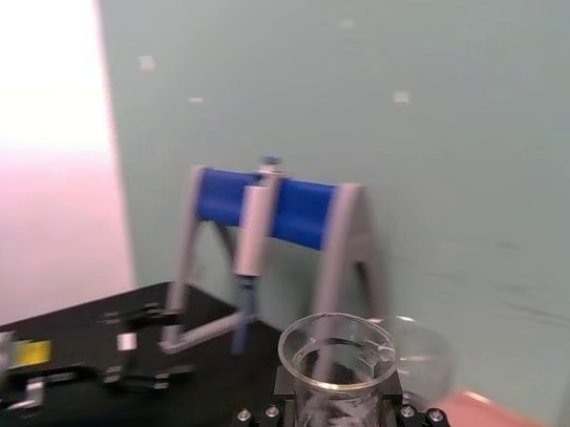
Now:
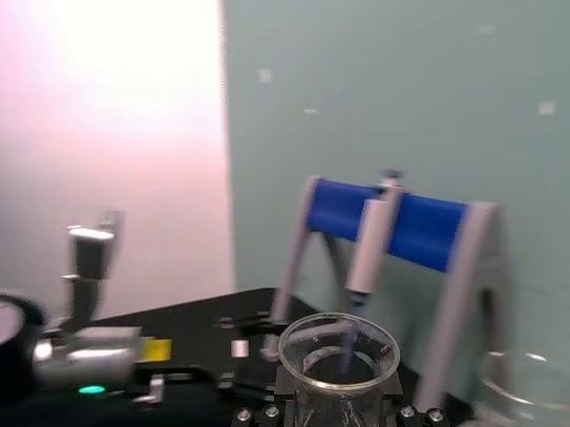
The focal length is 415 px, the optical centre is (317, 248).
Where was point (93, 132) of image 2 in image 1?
out of view
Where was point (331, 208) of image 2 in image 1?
[218, 196]
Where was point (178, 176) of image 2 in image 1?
[59, 171]
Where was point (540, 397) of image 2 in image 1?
[411, 353]
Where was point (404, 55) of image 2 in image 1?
[279, 46]
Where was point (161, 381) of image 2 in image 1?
[40, 384]
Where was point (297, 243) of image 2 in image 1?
[188, 234]
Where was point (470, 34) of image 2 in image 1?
[335, 28]
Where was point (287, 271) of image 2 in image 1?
[180, 262]
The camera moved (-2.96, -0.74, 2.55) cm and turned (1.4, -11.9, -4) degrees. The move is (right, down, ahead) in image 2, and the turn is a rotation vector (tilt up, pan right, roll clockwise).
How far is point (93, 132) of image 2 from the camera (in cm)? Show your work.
Same point in image 1: out of view, so can't triangulate
Depth ≈ 90.4 cm
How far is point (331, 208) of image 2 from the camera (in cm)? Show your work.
Same point in image 1: (218, 196)
Lens distortion: small
Without the rotation = (218, 196) rotated by (-1.4, 11.9, 4) degrees = (309, 204)
Parallax in x = 309 - 331 = -22 px
Pixels from centre = 309 - 317 = -8 px
Depth = (focal length × move right - pixels from centre × move ahead) / parallax = (415 × (-2.96) - (-8) × 2.55) / (-22) = (-1228.4 - (-20.4)) / (-22) = -1208 / (-22) = 54.9 cm
